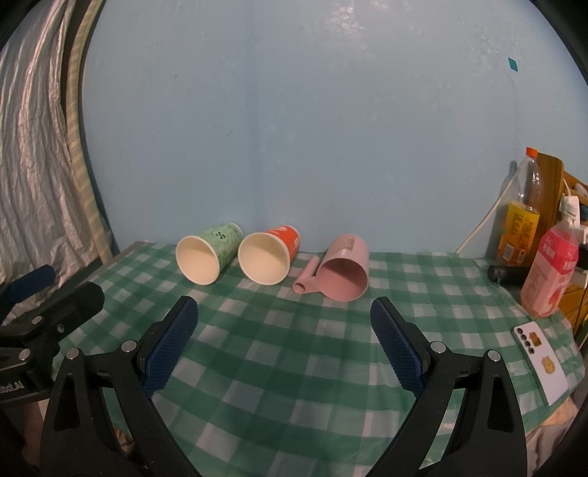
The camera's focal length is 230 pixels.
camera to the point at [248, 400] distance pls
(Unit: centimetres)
18 centimetres
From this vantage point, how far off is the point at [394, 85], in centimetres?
29 centimetres
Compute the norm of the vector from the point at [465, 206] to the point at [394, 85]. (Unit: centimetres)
27 centimetres
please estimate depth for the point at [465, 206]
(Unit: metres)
0.35 metres
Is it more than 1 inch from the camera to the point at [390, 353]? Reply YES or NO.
YES
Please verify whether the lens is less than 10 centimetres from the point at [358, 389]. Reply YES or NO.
NO
